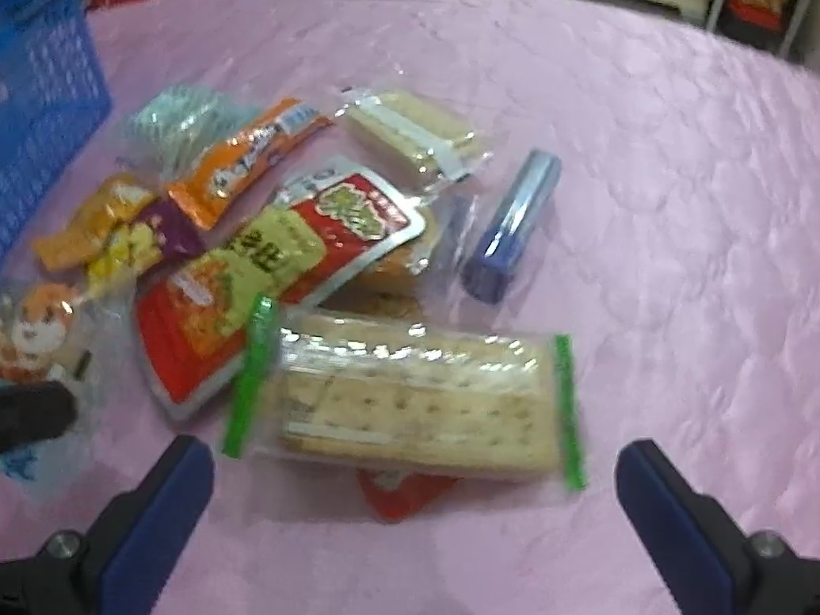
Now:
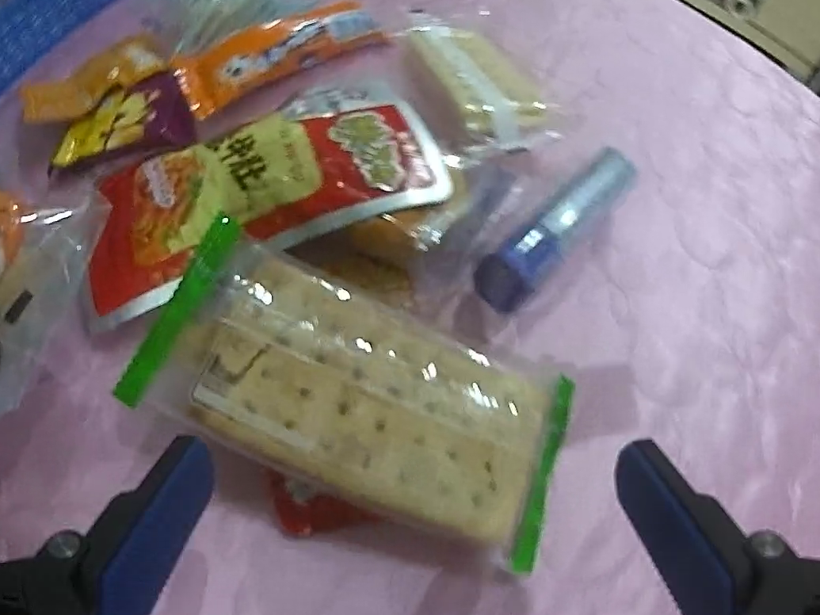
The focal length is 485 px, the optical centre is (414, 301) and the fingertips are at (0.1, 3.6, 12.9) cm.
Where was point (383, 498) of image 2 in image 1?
[452, 460]
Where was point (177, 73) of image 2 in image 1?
[171, 197]
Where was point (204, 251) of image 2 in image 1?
[256, 326]
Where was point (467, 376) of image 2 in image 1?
[485, 354]
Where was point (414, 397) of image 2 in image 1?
[451, 380]
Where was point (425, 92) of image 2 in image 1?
[377, 155]
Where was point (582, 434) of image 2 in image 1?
[588, 371]
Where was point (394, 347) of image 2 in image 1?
[423, 349]
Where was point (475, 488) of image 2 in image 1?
[519, 432]
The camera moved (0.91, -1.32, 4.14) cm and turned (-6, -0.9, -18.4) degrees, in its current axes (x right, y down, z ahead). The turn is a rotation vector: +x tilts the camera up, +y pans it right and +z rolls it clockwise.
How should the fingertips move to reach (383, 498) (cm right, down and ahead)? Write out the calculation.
Same point in image 1: (452, 460)
Lens distortion: small
Corrected for the turn = (452, 460) rotated by (6, 0.9, 18.4) degrees = (416, 411)
Shift in y = 411 - 498 = -87 px
Pixels from centre = 411 - 301 = 110 px
Depth = (focal length * move down - pixels from centre * move ahead) / shift = (485 * (-1.32) - 110 * 4.14) / (-87) = (-640.2 - 455.4) / (-87) = -1095.6 / (-87) = 12.6 cm
Right of the camera: about -0.8 cm
Down from the camera: about 5.4 cm
From the fingertips = (right, down, depth) - fingertips = (-0.8, 5.4, 12.6) - (0.1, 3.6, 12.9) = (-0.9, 1.8, -0.3) cm
Would closing now pinch that exact spot? maybe
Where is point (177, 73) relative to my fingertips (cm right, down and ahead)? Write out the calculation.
Same point in image 1: (171, 197)
Lens distortion: too large to triangulate
Depth by eye: about 17.7 cm
Right of the camera: about -10.3 cm
Down from the camera: about -10.0 cm
From the fingertips = (right, down, depth) - fingertips = (-10.3, -10.0, 17.7) - (0.1, 3.6, 12.9) = (-10.4, -13.6, 4.8) cm
Would closing now pinch that exact spot? no
